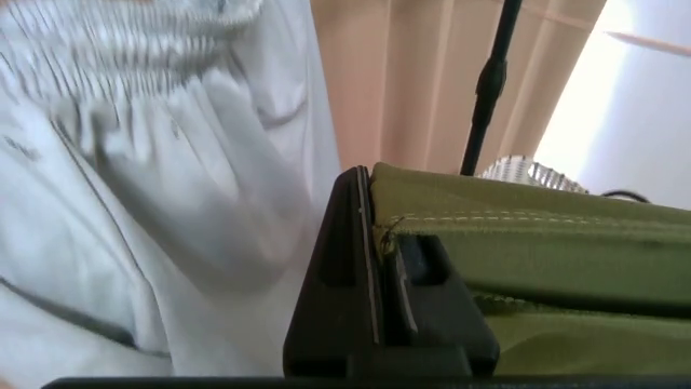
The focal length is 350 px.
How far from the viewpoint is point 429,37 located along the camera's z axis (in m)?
0.681

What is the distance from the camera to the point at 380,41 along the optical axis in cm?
65.1

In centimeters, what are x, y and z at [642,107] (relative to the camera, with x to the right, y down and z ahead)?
(93.1, -26.5, 107.1)

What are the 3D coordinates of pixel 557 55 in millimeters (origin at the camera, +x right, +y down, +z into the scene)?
(533, -340, 858)

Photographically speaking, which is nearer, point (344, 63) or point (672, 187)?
point (344, 63)

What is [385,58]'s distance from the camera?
676 millimetres

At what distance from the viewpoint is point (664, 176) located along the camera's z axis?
108.7 cm

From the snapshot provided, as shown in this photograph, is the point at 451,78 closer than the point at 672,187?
Yes

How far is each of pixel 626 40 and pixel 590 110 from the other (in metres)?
0.214

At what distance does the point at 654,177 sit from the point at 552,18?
0.711 m

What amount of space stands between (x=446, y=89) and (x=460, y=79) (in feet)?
0.121

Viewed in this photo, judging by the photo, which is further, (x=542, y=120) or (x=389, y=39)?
(x=542, y=120)

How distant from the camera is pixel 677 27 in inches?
36.36

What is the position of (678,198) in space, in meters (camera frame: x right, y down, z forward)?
(1.049, 0.016, 1.079)

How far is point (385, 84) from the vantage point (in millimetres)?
712

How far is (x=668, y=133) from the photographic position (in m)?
1.039

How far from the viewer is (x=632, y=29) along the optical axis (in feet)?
2.996

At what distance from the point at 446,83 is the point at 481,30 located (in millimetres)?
120

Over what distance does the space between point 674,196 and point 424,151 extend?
876mm

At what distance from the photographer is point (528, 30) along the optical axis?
2.561 feet

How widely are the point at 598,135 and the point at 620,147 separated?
75 mm
